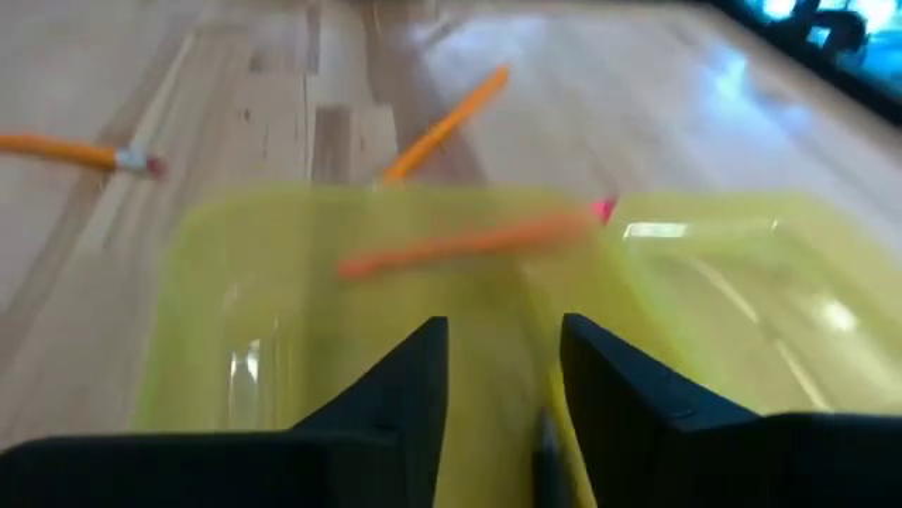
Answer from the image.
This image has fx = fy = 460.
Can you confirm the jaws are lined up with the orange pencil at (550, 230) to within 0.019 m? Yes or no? no
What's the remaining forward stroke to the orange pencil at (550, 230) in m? 0.108 m or so.
